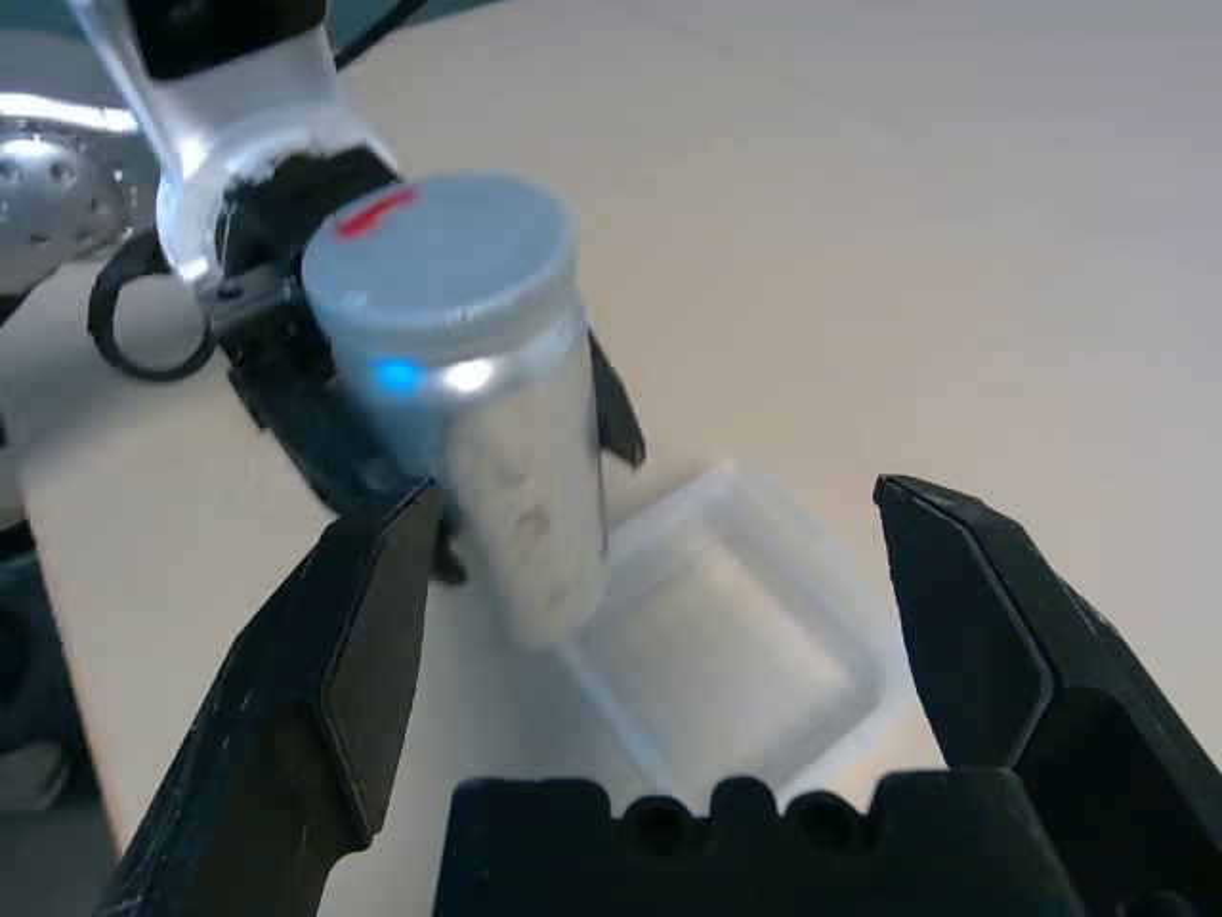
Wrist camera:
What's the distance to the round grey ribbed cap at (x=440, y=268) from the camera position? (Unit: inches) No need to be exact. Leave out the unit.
5

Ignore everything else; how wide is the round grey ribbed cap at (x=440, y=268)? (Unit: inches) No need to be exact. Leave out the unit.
2

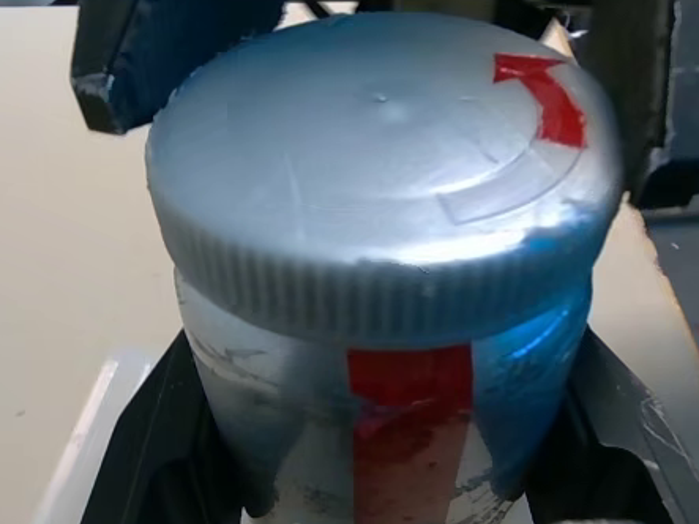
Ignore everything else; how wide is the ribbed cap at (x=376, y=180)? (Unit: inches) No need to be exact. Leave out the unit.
2

